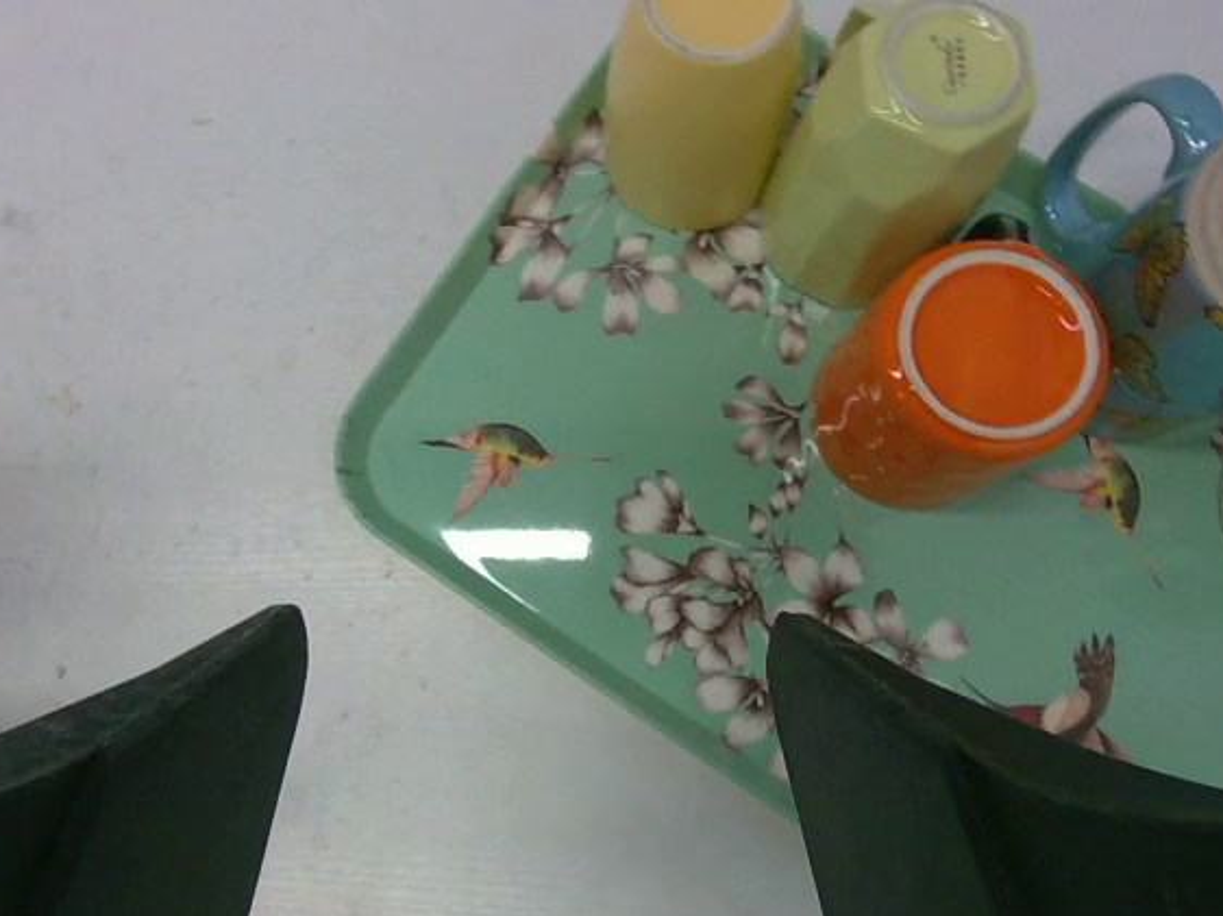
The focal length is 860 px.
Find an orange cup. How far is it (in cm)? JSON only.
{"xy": [971, 370], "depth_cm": 29.7}
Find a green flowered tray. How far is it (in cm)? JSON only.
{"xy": [579, 434], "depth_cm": 38.7}
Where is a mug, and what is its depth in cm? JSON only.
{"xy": [1169, 277], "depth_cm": 28.5}
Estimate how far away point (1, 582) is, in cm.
39.0
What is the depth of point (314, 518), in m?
0.389
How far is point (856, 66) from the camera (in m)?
0.293
